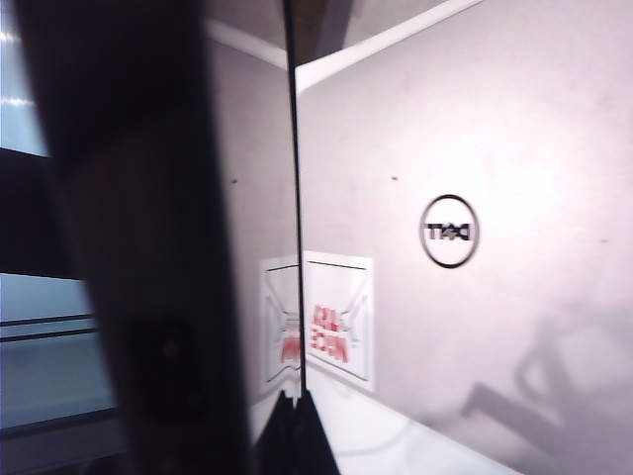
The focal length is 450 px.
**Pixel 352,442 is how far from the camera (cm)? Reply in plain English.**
Measured from the camera, pixel 352,442 is 35.3 cm away.

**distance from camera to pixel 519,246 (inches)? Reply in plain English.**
Pixel 519,246 has a depth from the camera of 8.2 in.

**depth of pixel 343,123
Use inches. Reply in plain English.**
From the lens, pixel 343,123 is about 12.6 in away.

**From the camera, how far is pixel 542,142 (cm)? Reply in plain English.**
The z-distance from the camera to pixel 542,142 is 19.8 cm.

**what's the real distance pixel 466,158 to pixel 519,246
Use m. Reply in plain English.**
The segment joining pixel 466,158 and pixel 519,246 has a length of 0.053 m.

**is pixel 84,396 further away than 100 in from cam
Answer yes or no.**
no

